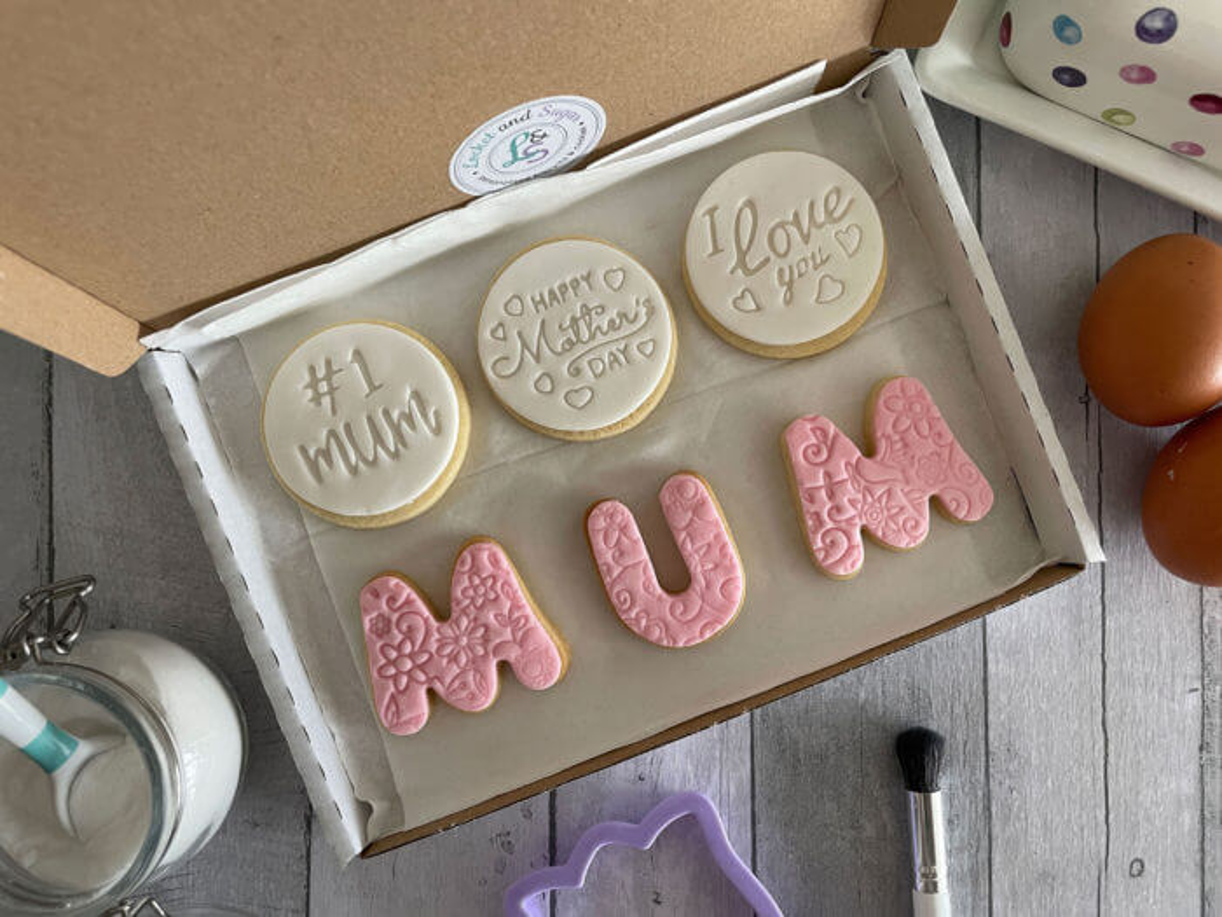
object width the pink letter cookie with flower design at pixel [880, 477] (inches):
2.0
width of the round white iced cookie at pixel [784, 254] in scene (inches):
2.4
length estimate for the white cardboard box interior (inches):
9.8
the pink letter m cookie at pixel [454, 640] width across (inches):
2.1
